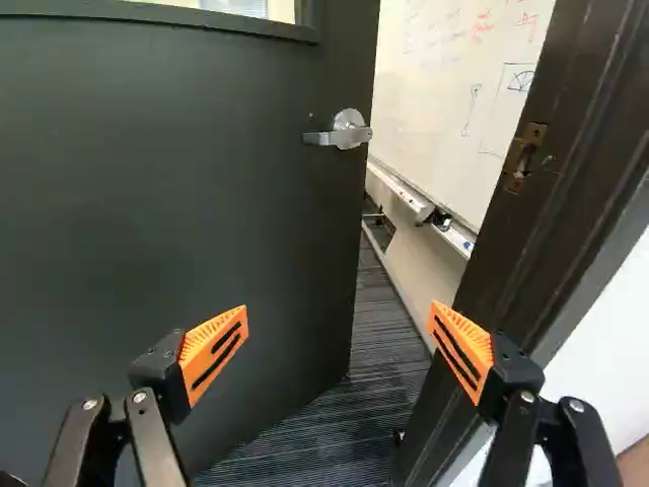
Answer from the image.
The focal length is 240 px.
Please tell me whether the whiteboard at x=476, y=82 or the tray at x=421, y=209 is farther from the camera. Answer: the tray
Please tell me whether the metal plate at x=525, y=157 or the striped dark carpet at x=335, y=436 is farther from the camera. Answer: the striped dark carpet
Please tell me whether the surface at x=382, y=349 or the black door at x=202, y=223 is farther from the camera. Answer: the surface at x=382, y=349
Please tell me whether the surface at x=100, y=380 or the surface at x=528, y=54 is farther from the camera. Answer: the surface at x=528, y=54
